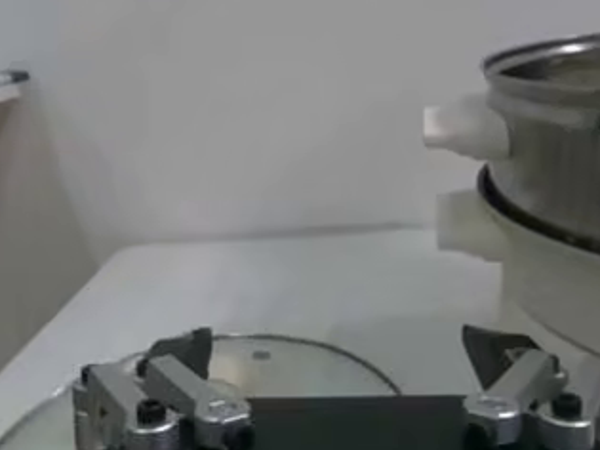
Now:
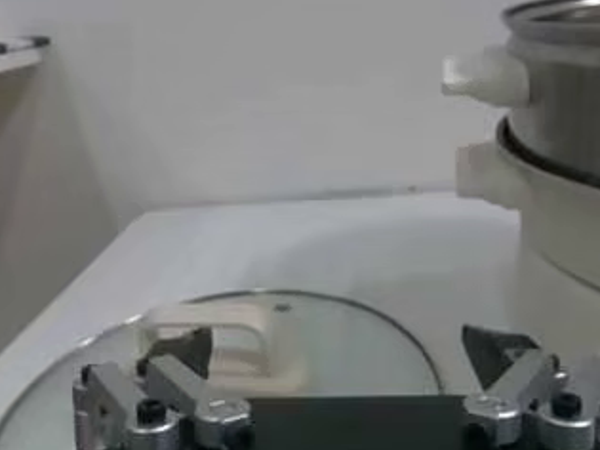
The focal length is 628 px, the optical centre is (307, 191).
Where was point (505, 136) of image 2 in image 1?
[486, 185]
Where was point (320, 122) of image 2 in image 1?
[302, 159]
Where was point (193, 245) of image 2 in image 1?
[172, 284]
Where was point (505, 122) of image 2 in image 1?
[486, 171]
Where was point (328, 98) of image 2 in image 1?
[310, 134]
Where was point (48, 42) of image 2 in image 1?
[27, 77]
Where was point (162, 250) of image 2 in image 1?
[141, 290]
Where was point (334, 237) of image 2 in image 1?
[315, 276]
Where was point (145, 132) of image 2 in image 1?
[125, 167]
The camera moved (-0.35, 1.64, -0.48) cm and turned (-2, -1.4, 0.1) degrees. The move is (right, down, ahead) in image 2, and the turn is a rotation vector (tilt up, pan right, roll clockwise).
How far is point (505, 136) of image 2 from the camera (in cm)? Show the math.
Same point in image 1: (486, 185)
Lens distortion: small
Corrected for the turn = (486, 185) rotated by (2, 1.4, -0.1) degrees = (503, 163)
Parallax in y = 163 − 136 = 27 px
Pixels from centre = 163 − 191 = -28 px
Depth = (focal length × move down − pixels from centre × move ahead) / parallax = (628 × 1.64 − (-28) × (-0.48)) / 27 = (1029.92 − 13.44) / 27 = 1016.48 / 27 = 37.6 cm
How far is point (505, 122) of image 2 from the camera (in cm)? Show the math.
Same point in image 1: (486, 171)
Lens distortion: small
Corrected for the turn = (486, 171) rotated by (2, 1.4, -0.1) degrees = (503, 148)
Parallax in y = 148 − 122 = 26 px
Pixels from centre = 148 − 191 = -43 px
Depth = (focal length × move down − pixels from centre × move ahead) / parallax = (628 × 1.64 − (-43) × (-0.48)) / 26 = (1029.92 − 20.64) / 26 = 1009.28 / 26 = 38.8 cm
